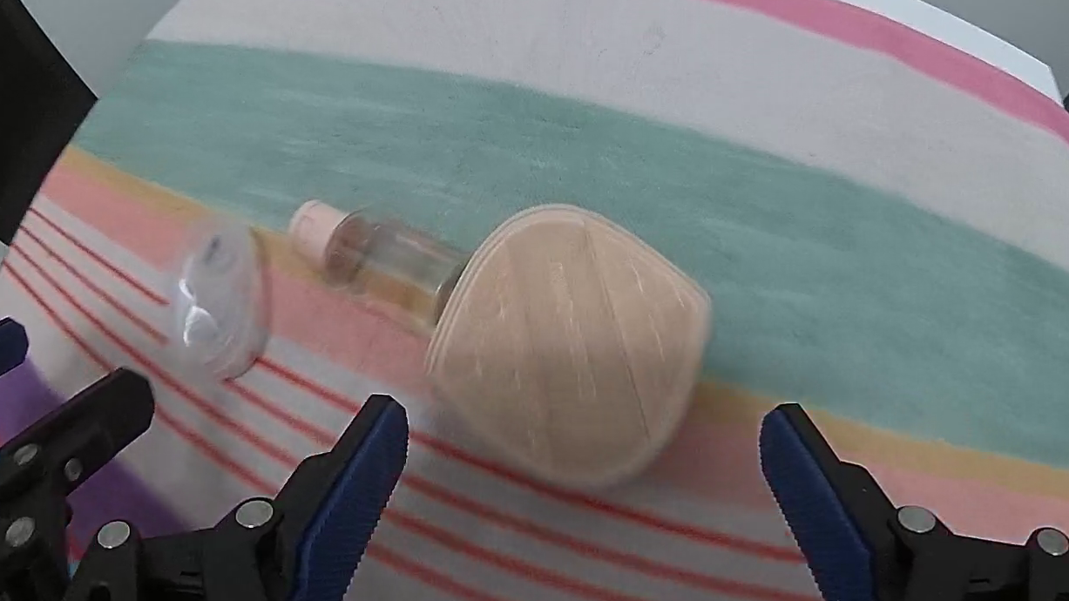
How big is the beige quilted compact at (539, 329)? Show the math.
Real size ≈ 6.3 cm
Edges: (456, 282), (685, 412)
Size in pixels = sqrt((685 - 456)^2 + (412 - 282)^2) = 263 px
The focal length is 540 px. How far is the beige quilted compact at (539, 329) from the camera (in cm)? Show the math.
Depth = focal length * real size / size in pixels = 540 * 6.3 / 263 = 12.9 cm
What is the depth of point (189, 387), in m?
0.150
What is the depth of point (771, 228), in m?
0.171
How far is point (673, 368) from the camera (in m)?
0.121
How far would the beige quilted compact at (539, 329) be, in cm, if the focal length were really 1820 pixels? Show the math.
Depth = focal length * real size / size in pixels = 1820 * 6.3 / 263 = 43.6 cm
